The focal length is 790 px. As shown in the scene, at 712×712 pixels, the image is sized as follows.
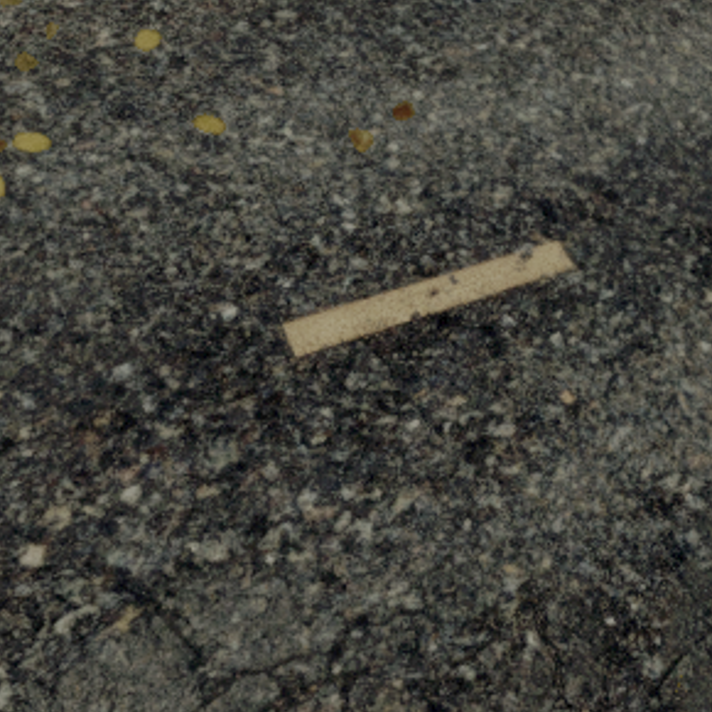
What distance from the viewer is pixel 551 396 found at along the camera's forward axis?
361 centimetres

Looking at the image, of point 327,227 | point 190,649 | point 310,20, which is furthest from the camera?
point 310,20

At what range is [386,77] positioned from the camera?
14.3ft

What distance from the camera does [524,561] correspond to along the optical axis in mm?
3270

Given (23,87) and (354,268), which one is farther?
(23,87)

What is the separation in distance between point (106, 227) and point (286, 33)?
158cm

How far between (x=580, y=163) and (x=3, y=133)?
288 cm

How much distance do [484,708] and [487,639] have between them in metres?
0.25

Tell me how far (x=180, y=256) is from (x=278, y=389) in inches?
30.8

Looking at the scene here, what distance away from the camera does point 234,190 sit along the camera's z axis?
12.8ft

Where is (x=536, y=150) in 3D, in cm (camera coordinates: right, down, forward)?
(103, -115, 425)

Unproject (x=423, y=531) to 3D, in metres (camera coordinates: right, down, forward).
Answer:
(0.30, 0.72, 3.28)

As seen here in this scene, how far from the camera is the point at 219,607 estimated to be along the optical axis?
308 cm

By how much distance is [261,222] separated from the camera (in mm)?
3830

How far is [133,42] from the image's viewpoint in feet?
13.9

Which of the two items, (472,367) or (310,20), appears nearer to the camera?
(472,367)

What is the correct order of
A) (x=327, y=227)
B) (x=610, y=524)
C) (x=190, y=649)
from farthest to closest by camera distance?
(x=327, y=227) → (x=610, y=524) → (x=190, y=649)

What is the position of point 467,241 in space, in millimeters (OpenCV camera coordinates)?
(587, -585, 3921)

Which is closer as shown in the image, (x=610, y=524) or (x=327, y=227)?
(x=610, y=524)

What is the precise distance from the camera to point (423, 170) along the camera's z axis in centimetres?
409

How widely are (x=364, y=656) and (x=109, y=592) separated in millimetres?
960

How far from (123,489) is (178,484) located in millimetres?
194

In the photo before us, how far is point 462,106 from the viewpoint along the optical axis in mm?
4330
